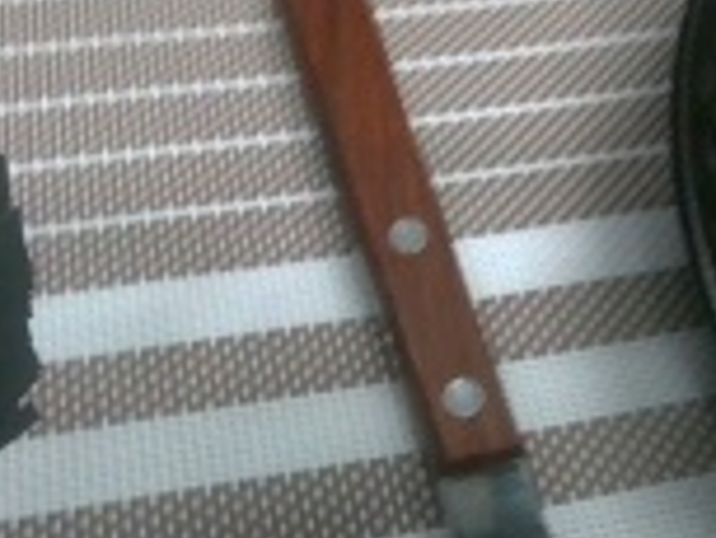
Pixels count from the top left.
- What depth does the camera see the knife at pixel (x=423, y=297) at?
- Around 15.5 centimetres.
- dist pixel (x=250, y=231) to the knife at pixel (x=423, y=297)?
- Around 3.3 centimetres.
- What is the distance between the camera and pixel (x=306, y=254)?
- Around 16.8 centimetres.
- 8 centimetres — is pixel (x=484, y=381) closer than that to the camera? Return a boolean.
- False
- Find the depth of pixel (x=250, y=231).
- Around 16.9 centimetres.
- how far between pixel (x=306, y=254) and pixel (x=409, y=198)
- Around 1.9 centimetres.
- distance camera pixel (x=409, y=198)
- Around 16.3 centimetres.
